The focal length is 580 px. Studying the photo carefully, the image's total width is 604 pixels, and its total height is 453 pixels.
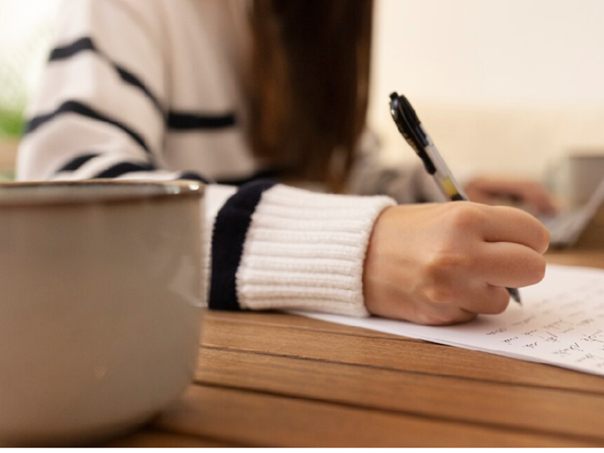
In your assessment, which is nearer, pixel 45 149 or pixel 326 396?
pixel 326 396

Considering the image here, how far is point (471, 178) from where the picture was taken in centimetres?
104

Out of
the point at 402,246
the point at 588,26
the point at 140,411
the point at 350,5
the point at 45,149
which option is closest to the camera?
the point at 140,411

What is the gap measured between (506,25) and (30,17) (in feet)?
7.03

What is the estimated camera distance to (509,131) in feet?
7.06

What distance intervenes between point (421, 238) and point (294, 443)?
0.19m

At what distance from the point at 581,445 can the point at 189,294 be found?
0.15 meters

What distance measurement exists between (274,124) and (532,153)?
59.0 inches

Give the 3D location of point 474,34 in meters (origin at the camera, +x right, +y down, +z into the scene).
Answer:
(0.61, -0.68, 2.04)

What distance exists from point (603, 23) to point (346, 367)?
113 centimetres

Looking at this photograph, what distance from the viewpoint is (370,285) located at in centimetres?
39

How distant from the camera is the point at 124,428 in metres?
0.21

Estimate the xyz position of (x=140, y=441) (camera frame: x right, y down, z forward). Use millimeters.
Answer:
(-60, 80, 216)

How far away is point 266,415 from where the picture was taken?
0.23 metres

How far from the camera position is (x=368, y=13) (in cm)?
101

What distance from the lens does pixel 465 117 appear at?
221 centimetres

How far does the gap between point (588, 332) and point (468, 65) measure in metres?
1.96

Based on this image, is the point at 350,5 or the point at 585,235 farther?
the point at 350,5

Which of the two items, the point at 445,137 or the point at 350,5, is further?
the point at 445,137

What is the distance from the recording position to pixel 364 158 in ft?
4.10

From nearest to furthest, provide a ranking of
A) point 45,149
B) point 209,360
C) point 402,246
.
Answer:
point 209,360, point 402,246, point 45,149

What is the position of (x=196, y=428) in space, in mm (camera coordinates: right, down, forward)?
(-41, 78, 226)

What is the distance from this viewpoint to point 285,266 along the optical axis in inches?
16.1
